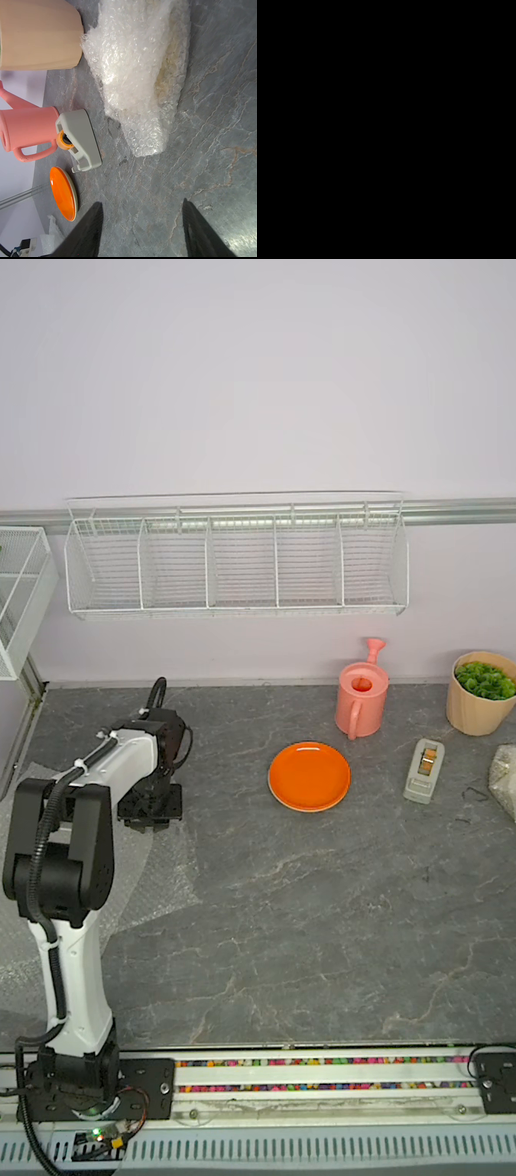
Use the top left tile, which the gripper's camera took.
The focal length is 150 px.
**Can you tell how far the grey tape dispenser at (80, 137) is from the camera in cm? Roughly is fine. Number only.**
28

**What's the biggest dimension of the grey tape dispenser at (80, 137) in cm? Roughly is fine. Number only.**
11

